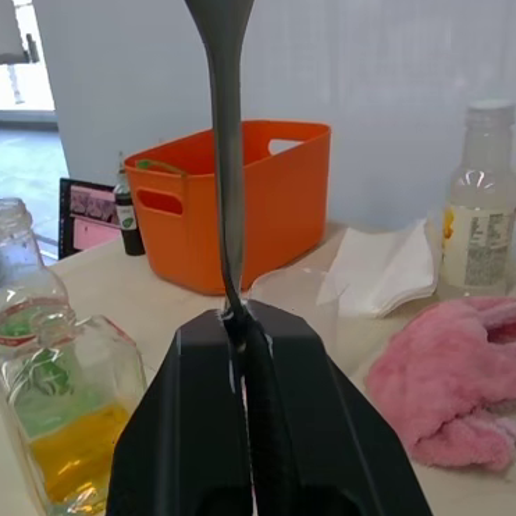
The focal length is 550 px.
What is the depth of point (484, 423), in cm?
36.4
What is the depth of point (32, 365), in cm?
33.8
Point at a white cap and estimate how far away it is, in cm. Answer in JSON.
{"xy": [484, 113], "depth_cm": 46.3}
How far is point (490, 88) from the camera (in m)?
0.678
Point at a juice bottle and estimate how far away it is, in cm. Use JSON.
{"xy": [481, 198], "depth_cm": 48.8}
